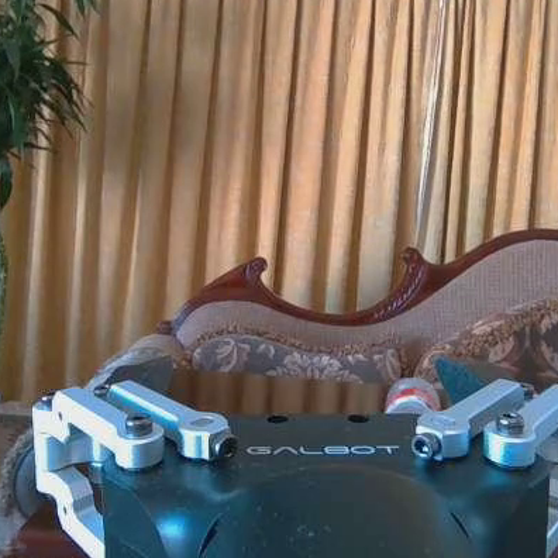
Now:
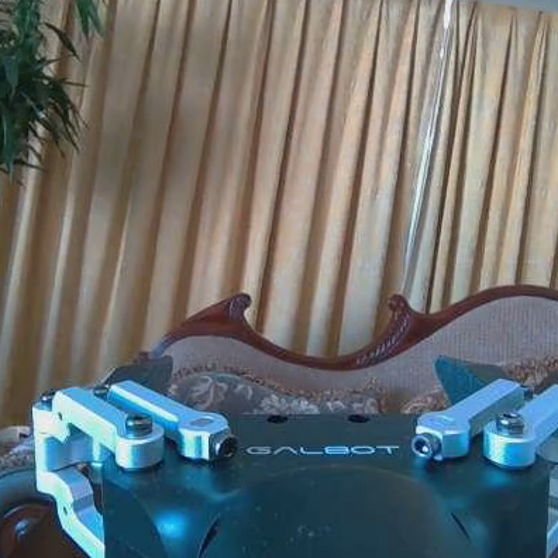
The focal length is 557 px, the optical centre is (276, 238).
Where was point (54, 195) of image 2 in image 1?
[65, 176]
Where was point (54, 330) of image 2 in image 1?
[78, 308]
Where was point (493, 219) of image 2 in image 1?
[503, 166]
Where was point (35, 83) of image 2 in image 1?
[37, 65]
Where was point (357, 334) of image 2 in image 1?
[373, 289]
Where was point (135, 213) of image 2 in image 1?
[147, 188]
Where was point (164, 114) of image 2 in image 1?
[166, 87]
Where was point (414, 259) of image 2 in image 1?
[426, 213]
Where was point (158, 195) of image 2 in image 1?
[167, 168]
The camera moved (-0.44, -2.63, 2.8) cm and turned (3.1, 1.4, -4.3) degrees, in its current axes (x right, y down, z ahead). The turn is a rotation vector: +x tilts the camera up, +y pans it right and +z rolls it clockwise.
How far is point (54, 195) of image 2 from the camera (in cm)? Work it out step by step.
Match in image 1: (65, 176)
Lens distortion: small
Corrected for the turn = (65, 176) rotated by (-3.1, -1.4, 4.3) degrees = (55, 190)
Parallax in y = 190 − 195 = -5 px, too small to triangulate
Depth ≈ 252.7 cm
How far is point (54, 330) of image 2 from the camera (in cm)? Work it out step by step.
Match in image 1: (78, 308)
Lens distortion: small
Corrected for the turn = (78, 308) rotated by (-3.1, -1.4, 4.3) degrees = (55, 324)
Parallax in y = 324 − 330 = -6 px, too small to triangulate
Depth ≈ 249.5 cm
